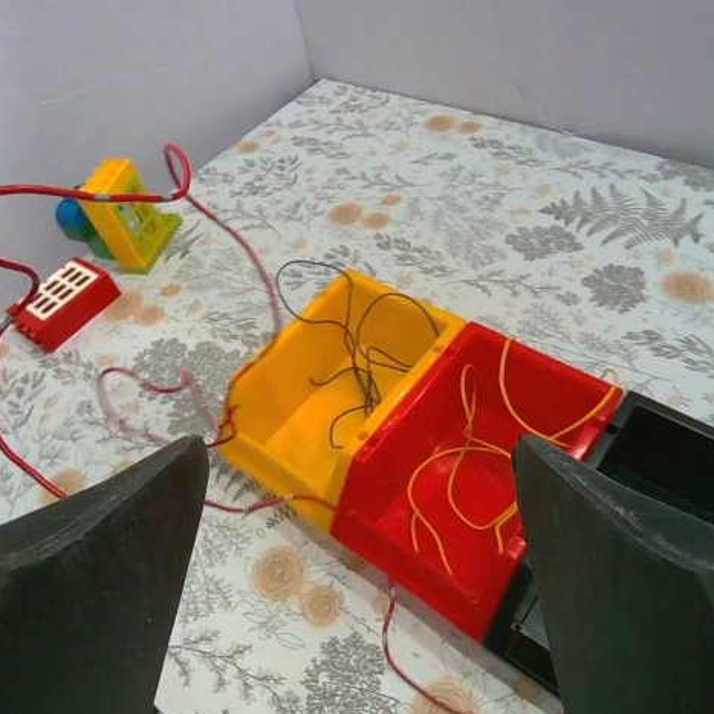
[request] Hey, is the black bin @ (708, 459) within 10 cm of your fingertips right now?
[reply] No
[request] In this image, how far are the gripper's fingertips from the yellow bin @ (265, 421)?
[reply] 350 mm
